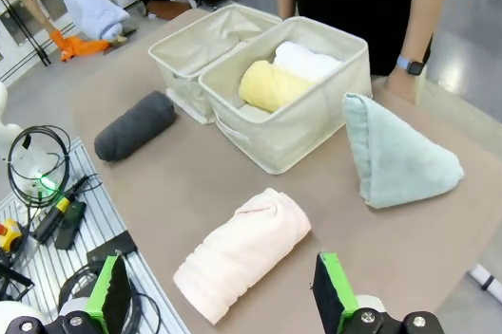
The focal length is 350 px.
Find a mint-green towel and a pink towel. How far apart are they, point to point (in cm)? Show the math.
Mint-green towel: at (396, 154), depth ≈ 44.6 cm
Pink towel: at (241, 252), depth ≈ 47.2 cm
Difference in the image plane ≈ 25.9 cm
Depth difference = 47.2 - 44.6 = 2.6 cm
Straight-line distance = √(difference in the image plane² + depth difference²) = √(25.9² + 2.6²) = 26.0 cm
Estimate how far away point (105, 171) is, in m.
0.793
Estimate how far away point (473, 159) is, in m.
0.510
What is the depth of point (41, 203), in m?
0.951
